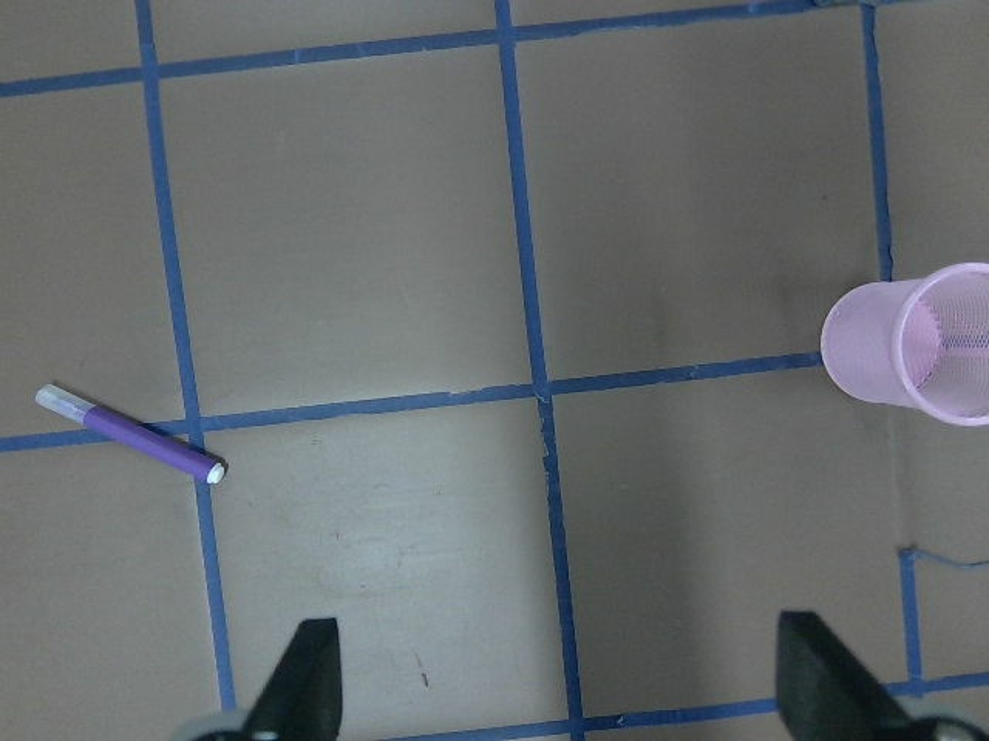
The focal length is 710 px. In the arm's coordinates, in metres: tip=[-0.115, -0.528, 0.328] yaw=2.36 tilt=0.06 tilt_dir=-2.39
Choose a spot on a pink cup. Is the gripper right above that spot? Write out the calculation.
Pink cup: pixel (932, 343)
Going straight down, the gripper lands at: (516, 435)
Error right in the picture ≈ 0.283 m
Error up in the picture ≈ 0.060 m
Picture right, in the arm's axes = (cos(yaw), sin(yaw)) = (cos(2.36), sin(2.36)) = (-0.710, 0.704)
Picture up, in the arm's axes = (-sin(yaw), cos(yaw)) = (-0.704, -0.710)
Move = error right · picture right + error up · picture up = 0.283 · (-0.710, 0.704) + 0.060 · (-0.704, -0.710) = (-0.243, 0.157) m
Goal = tip + move = (-0.115, -0.528) + (-0.243, 0.157) = (-0.358, -0.371) m
Length of the move = √((-0.243)² + 0.157²) = 0.289 m
Lined up (within 0.02 m)? 0.289 ≥ 0.02, so no
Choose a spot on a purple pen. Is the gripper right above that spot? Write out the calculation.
Purple pen: pixel (115, 425)
Going straight down, the gripper lands at: (516, 435)
Error right in the picture ≈ -0.269 m
Error up in the picture ≈ 0.012 m
Picture right, in the arm's axes = (cos(yaw), sin(yaw)) = (cos(2.36), sin(2.36)) = (-0.710, 0.704)
Picture up, in the arm's axes = (-sin(yaw), cos(yaw)) = (-0.704, -0.710)
Move = error right · picture right + error up · picture up = -0.269 · (-0.710, 0.704) + 0.012 · (-0.704, -0.710) = (0.183, -0.198) m
Goal = tip + move = (-0.115, -0.528) + (0.183, -0.198) = (0.068, -0.726) m
Length of the move = √(0.183² + (-0.198)²) = 0.270 m
Lined up (within 0.02 m)? 0.270 ≥ 0.02, so no
